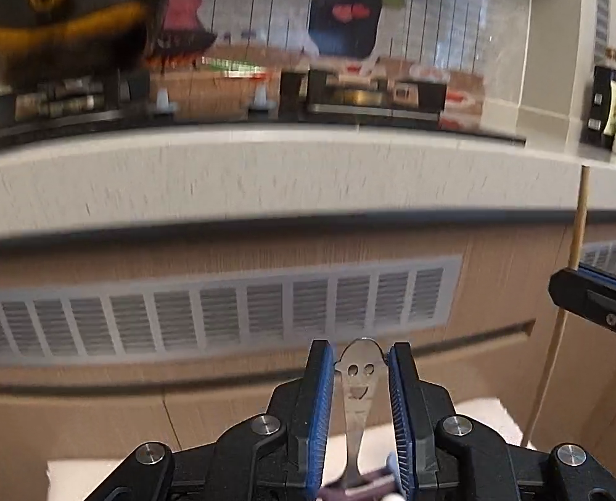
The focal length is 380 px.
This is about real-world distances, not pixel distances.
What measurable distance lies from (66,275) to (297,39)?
67.5cm

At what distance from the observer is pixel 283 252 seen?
11.41 inches

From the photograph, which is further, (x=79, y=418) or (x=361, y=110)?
(x=361, y=110)

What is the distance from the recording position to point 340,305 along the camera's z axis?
0.323m

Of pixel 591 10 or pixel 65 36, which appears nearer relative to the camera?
pixel 65 36

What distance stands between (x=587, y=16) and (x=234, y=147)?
0.975m

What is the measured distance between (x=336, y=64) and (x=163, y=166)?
663mm

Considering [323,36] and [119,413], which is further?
[323,36]

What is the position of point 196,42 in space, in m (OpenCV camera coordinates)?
(-0.241, -0.420, 0.674)

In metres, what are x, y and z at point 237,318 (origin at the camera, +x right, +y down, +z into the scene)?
(-0.058, 0.055, 0.304)

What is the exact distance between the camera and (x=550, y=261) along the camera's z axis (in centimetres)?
37.5

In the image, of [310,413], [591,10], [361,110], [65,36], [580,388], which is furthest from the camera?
[591,10]

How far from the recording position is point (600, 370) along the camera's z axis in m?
0.565

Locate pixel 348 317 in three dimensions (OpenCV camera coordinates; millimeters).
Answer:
(35, 59, 331)

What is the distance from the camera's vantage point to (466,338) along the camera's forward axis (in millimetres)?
408

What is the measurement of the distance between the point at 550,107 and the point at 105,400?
1.078 meters

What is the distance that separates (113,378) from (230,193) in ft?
0.682

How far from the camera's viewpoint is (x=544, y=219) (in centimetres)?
34.5

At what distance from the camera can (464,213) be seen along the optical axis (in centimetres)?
31.6

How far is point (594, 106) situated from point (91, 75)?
3.265 ft

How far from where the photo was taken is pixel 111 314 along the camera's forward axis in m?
0.274

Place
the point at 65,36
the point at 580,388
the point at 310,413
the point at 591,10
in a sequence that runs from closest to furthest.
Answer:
the point at 310,413
the point at 65,36
the point at 580,388
the point at 591,10

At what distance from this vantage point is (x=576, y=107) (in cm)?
71.6
